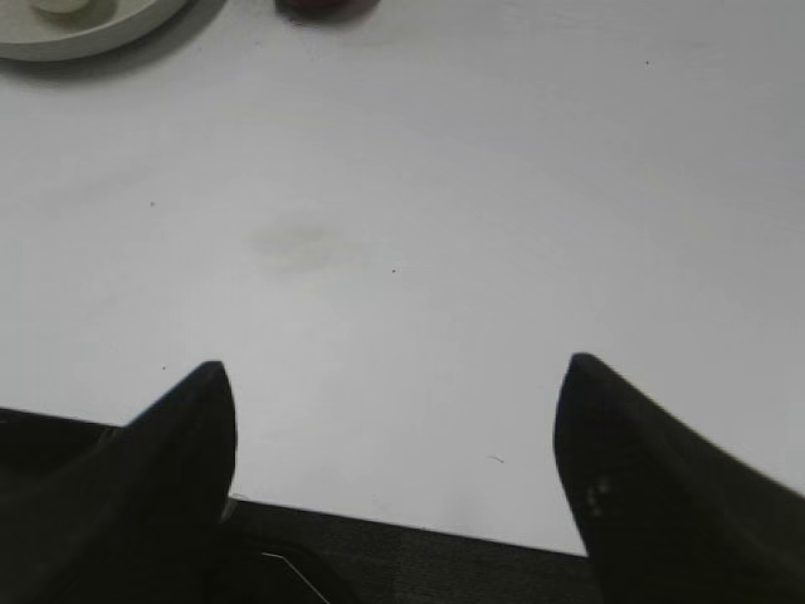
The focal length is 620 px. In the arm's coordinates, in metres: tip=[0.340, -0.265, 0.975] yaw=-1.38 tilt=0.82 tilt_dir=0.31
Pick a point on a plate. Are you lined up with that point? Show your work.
Plate: at (34, 34)
Where the gripper would land if lowered vertically: (442, 476)
Offset right in the picture ≈ -0.235 m
Offset up in the picture ≈ 0.259 m
Picture right, in the arm's axes = (cos(yaw), sin(yaw)) = (cos(-1.38), sin(-1.38)) = (0.190, -0.982)
Picture up, in the arm's axes = (-sin(yaw), cos(yaw)) = (0.982, 0.190)
Move = offset right × picture right + offset up × picture up = -0.235 × (0.190, -0.982) + 0.259 × (0.982, 0.190) = (0.210, 0.280) m
New position = tip + move = (0.340, -0.265) + (0.210, 0.280) = (0.550, 0.015) m
Length of the move = √(0.210² + 0.280²) = 0.350 m
Lined up (within 0.02 m)? 0.350 ≥ 0.02, so no
